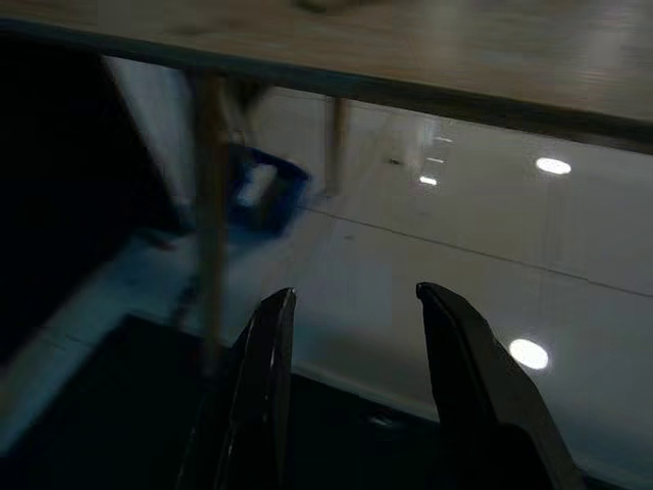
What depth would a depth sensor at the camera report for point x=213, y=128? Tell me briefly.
About 18.4 inches.
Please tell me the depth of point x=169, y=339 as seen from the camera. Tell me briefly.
About 36.3 inches.
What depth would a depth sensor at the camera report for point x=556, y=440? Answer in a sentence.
That's 2.6 inches.
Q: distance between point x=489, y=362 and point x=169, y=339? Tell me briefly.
Approximately 37.2 inches.
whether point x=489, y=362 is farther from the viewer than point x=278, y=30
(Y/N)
N
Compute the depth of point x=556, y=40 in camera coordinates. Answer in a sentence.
I'd estimate 9.1 inches.
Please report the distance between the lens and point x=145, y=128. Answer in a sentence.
I'd estimate 35.9 inches.
